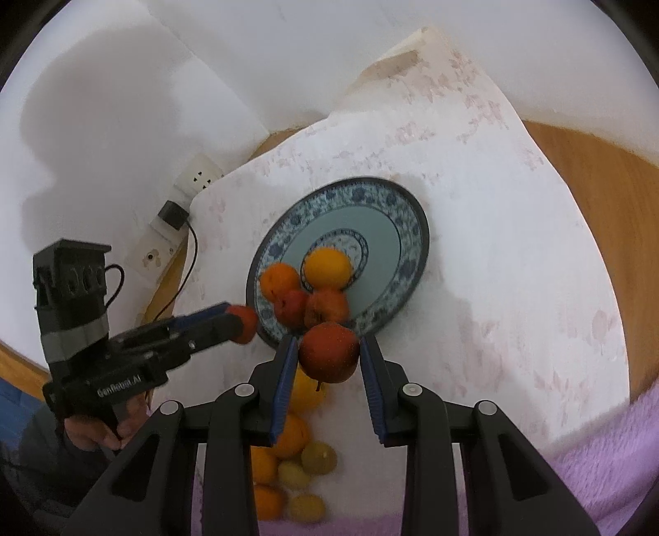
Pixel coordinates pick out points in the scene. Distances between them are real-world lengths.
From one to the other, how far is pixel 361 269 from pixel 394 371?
0.407ft

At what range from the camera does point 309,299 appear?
17.5 centimetres

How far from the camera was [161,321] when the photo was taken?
0.603ft

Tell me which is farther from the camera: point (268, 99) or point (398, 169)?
point (268, 99)

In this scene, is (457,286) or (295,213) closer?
(457,286)

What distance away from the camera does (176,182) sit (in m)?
0.414

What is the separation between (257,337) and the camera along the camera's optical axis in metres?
0.230

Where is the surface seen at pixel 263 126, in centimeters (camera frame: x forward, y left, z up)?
(49.8, 15.4, 36.0)

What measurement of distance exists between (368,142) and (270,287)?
231 millimetres

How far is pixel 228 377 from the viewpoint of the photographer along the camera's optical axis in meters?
0.224

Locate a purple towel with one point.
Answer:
(597, 465)

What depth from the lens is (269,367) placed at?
0.083 meters

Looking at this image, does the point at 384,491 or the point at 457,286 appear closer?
the point at 384,491

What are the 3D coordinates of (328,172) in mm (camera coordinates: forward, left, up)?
(304, 2, 139)

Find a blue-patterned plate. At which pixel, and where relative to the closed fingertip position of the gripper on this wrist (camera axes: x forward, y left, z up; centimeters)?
[407,214], offset (6.6, -6.2, 9.1)

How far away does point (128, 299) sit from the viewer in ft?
1.340

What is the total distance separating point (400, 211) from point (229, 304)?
0.529 ft

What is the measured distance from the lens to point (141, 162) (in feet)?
1.138

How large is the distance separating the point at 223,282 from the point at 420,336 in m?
0.248
